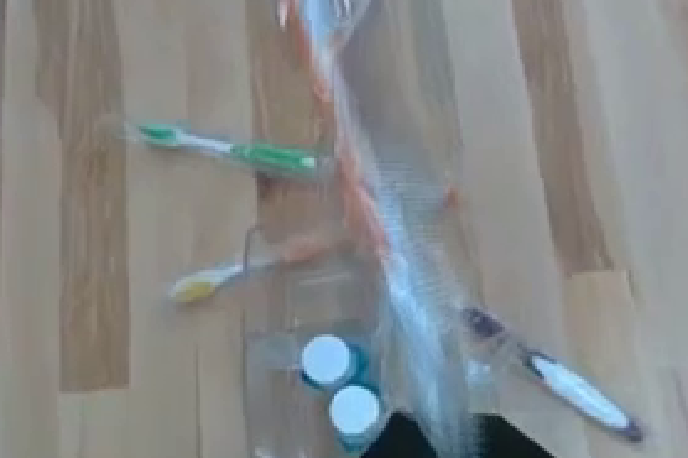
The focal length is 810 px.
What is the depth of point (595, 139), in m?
0.483
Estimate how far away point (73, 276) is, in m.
0.516
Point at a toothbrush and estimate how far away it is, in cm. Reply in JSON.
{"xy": [567, 384], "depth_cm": 44.6}
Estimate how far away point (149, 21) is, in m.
0.557
